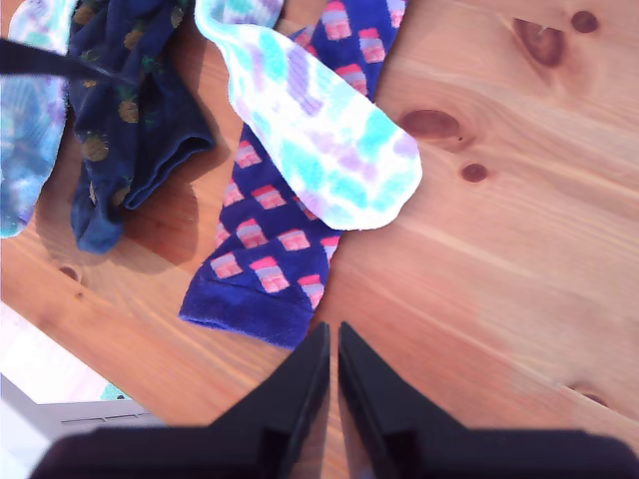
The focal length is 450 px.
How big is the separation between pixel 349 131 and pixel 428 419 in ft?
0.637

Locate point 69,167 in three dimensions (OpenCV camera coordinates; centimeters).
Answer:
(-19.3, -5.6, 34.2)

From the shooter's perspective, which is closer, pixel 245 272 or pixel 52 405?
pixel 245 272

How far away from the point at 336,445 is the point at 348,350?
0.541 ft

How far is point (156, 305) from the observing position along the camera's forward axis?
0.977 feet

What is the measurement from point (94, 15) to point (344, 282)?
0.254m

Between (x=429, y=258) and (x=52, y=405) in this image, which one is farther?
(x=52, y=405)

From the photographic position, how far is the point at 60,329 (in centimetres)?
31.3

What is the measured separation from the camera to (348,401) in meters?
0.104

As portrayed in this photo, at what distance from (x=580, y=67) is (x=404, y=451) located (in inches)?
10.67

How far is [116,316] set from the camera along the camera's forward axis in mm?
304

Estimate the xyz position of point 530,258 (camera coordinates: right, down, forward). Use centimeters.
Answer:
(11.0, 0.9, 24.5)

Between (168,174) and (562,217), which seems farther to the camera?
(168,174)

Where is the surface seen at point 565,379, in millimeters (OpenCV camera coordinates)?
(121, 70, 229)

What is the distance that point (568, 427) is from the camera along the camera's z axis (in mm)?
225

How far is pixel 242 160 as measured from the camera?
0.291m

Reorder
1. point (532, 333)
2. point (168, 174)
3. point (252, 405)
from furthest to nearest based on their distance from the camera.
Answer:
point (168, 174) > point (532, 333) > point (252, 405)

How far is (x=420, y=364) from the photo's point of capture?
24.9 cm

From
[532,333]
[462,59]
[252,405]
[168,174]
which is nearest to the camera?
[252,405]

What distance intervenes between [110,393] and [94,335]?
0.040 meters

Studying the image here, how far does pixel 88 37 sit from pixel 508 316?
0.321 meters

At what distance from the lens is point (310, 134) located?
256mm

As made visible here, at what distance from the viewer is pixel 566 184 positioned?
9.77 inches
